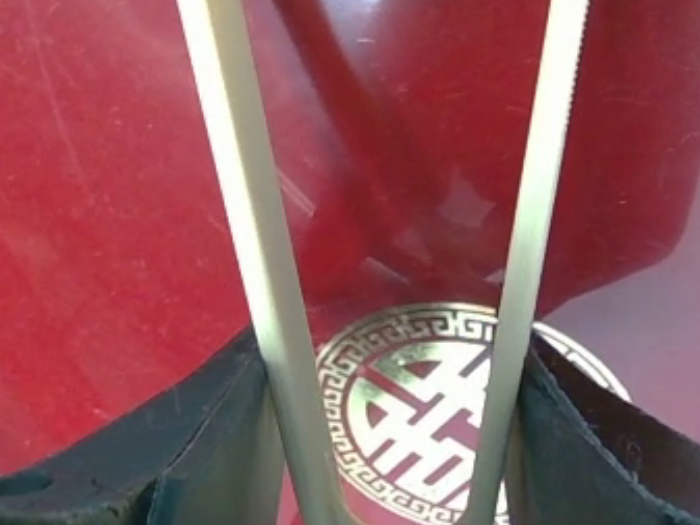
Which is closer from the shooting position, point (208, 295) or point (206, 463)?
point (206, 463)

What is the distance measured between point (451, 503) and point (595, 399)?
0.093 m

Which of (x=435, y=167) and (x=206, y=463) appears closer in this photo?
(x=206, y=463)

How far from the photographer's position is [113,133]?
149 mm

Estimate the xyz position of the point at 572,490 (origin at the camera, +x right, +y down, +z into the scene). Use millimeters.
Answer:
(23, 24, 84)

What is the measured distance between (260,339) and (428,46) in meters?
0.051

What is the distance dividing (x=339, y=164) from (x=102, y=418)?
10.2 centimetres

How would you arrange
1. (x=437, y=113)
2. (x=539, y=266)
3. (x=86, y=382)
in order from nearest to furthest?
(x=539, y=266) → (x=437, y=113) → (x=86, y=382)

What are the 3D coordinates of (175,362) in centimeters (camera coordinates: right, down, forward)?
(-3.8, 2.2, 18.3)

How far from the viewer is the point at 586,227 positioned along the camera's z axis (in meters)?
0.134

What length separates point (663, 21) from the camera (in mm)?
110

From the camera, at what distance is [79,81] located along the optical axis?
0.144 m

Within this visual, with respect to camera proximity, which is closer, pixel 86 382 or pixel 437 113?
pixel 437 113

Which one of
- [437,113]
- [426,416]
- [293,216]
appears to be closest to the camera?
[437,113]

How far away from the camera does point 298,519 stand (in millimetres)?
210

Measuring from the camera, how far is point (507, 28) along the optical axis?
0.117 metres

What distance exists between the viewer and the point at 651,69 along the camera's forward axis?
0.115 meters

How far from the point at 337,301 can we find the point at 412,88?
4.9cm

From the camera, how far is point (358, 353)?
16.6 centimetres

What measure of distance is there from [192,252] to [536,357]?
7.3 centimetres

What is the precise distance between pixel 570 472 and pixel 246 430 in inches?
1.51

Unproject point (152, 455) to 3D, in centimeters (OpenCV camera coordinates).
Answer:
(-2.0, 2.0, 8.6)

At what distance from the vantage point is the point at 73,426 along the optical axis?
20.8cm
